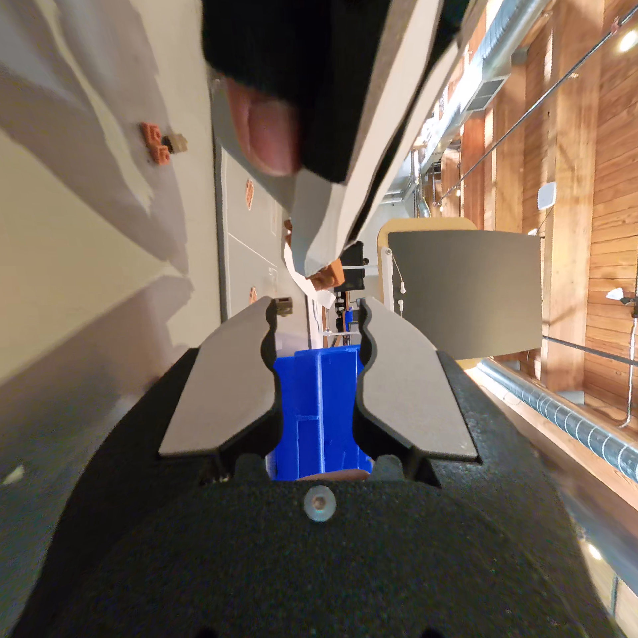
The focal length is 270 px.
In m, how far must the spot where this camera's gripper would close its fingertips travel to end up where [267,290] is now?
0.13

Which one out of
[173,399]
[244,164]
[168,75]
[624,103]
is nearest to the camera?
[173,399]

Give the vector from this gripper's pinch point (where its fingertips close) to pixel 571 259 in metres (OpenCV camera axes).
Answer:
(2.811, -0.658, 2.837)

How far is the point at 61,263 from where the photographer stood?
84 mm

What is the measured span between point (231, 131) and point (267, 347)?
7.5 cm

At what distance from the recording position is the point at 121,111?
0.358 ft

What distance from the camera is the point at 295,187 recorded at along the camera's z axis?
0.291 feet

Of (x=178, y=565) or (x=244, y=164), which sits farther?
(x=244, y=164)

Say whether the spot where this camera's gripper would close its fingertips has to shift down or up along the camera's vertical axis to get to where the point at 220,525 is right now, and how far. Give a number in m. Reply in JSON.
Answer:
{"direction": "down", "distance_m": 0.045}

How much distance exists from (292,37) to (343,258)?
112.65 inches

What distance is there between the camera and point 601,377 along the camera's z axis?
9.526ft

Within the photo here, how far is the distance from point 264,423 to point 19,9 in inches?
5.36

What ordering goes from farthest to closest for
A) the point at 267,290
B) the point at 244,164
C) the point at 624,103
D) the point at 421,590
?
the point at 624,103, the point at 267,290, the point at 244,164, the point at 421,590

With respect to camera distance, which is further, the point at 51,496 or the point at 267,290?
the point at 267,290

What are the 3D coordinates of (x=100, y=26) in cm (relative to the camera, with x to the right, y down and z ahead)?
(-8.3, -11.1, 10.2)

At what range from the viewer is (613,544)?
5.795ft

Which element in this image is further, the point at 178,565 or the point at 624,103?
the point at 624,103

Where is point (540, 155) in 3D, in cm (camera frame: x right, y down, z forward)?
(292.8, -217.2, 354.5)

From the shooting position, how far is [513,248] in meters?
0.64

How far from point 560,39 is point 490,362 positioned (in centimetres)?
360.9

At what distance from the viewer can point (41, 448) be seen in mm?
76

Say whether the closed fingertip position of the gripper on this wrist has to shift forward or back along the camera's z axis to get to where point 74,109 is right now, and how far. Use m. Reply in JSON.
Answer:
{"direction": "back", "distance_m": 0.053}

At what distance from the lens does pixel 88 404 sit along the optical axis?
0.09 meters

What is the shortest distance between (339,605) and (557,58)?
4548 mm

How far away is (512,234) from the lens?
63.7 centimetres

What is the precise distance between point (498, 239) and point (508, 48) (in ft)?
13.16

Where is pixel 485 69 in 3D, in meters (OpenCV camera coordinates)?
(2.009, -3.011, 3.227)
